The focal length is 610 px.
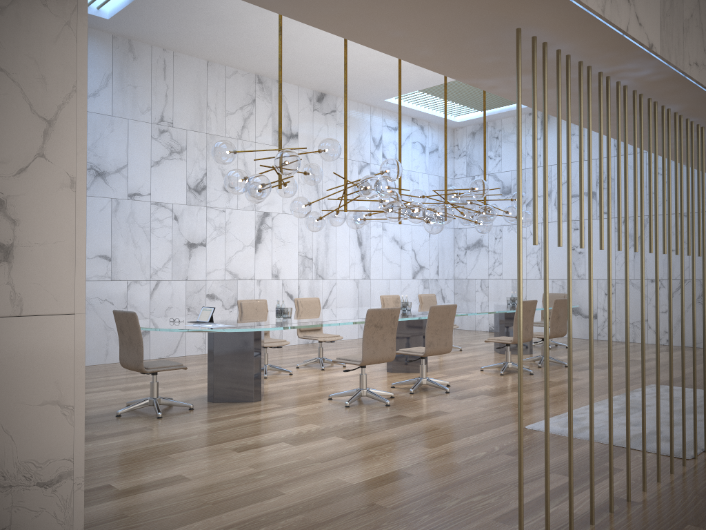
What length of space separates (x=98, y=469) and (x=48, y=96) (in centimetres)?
369

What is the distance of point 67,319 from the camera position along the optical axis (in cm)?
114

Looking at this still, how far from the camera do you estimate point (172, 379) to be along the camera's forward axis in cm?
779

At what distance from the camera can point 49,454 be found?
1113 millimetres

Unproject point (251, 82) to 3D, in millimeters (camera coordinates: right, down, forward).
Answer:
(-1832, -3308, 11092)

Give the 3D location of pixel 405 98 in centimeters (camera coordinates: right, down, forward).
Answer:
(111, -355, 1302)

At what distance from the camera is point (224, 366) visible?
21.0 ft

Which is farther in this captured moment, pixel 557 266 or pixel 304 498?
pixel 557 266

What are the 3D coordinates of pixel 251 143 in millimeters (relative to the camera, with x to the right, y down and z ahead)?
(-1840, -2202, 11064)

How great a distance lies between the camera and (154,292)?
31.9 ft

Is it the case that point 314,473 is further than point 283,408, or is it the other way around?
point 283,408

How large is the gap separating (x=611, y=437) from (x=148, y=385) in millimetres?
5601

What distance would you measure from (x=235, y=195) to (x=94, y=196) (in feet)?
8.13

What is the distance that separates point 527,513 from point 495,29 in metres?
2.57

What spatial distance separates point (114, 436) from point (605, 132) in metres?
4.76

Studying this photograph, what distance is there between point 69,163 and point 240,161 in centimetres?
1000

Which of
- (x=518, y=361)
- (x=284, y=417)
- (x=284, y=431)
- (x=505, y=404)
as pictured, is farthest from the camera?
(x=505, y=404)

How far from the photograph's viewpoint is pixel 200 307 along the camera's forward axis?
10301mm

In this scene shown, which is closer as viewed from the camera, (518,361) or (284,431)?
(518,361)

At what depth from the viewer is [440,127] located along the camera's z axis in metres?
15.0

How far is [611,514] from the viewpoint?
11.1 feet

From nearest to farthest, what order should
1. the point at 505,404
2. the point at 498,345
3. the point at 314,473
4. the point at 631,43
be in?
the point at 631,43 < the point at 314,473 < the point at 505,404 < the point at 498,345

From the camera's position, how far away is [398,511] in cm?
344
